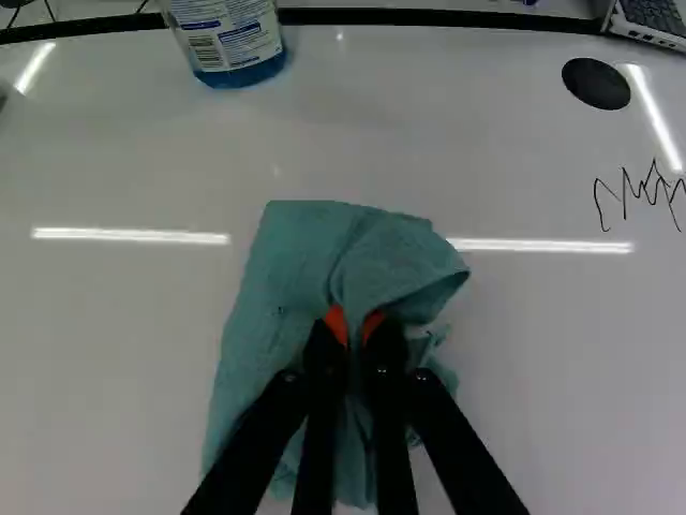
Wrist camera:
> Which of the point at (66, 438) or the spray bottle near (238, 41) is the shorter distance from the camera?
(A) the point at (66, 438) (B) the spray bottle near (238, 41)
(A) the point at (66, 438)
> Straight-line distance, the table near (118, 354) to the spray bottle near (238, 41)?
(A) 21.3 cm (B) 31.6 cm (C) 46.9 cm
(B) 31.6 cm
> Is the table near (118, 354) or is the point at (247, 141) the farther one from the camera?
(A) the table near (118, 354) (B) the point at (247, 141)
(B) the point at (247, 141)
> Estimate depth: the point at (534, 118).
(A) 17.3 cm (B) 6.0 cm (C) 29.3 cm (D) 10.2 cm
(C) 29.3 cm
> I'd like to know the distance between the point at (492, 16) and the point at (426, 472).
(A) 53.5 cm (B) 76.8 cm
(A) 53.5 cm
